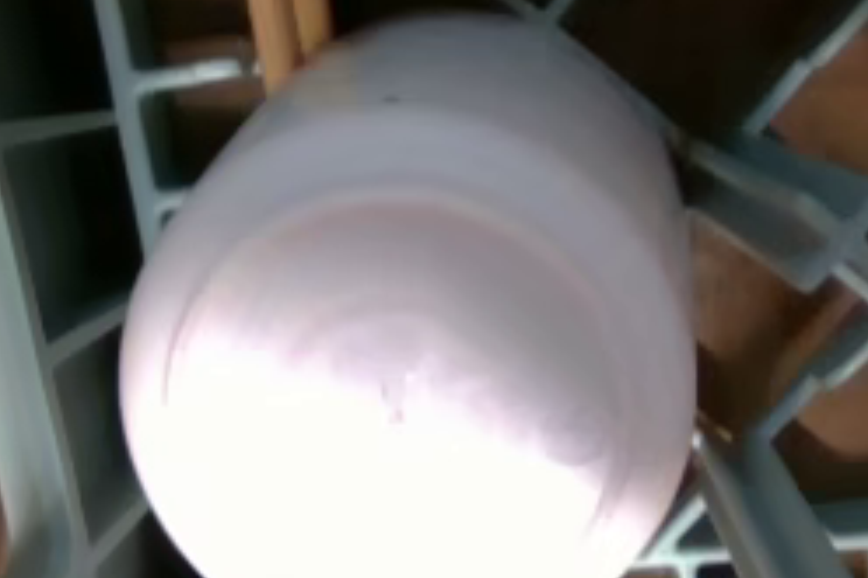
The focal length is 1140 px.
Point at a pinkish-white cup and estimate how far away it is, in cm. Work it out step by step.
Position in the image: (404, 348)
Edges: (229, 147), (638, 556)
Span in the image = sqrt((638 - 229)^2 + (556 - 147)^2) = 578 px
Actual span: about 5.8 cm
Depth = focal length * actual span / span in the image = 1140 * 5.8 / 578 = 11.4 cm
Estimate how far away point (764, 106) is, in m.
0.185
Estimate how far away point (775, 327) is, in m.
0.207
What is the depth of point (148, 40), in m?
0.199
